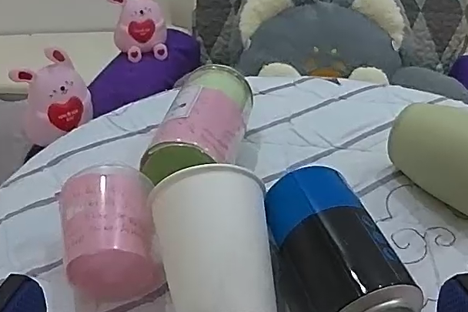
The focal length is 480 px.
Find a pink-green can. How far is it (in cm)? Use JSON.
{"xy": [203, 122], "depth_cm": 35.7}
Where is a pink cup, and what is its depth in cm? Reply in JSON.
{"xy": [105, 213], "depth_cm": 28.3}
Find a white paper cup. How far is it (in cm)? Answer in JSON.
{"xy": [208, 213], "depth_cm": 25.9}
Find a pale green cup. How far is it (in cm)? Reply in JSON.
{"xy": [464, 157], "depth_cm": 32.0}
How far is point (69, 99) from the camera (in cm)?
67.9
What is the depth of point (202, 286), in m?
0.235
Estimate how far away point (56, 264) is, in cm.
31.1
